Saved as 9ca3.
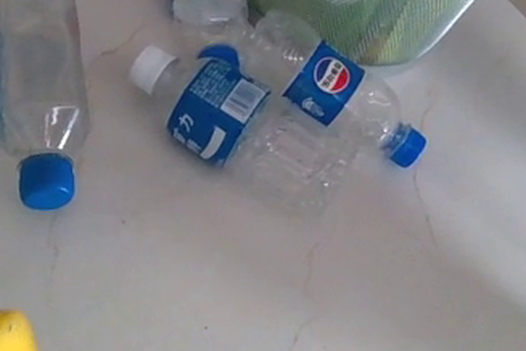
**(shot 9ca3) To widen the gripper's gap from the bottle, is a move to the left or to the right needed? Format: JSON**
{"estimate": "right"}

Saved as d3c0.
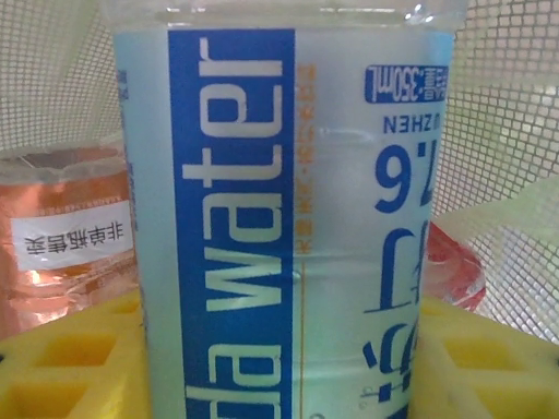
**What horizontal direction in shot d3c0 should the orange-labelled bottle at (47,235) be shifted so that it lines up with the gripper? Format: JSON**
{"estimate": "right"}

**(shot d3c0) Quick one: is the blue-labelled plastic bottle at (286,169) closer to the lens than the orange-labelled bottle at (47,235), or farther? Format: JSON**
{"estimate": "closer"}

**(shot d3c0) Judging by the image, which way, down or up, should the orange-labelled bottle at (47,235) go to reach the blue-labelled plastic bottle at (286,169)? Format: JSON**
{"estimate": "up"}

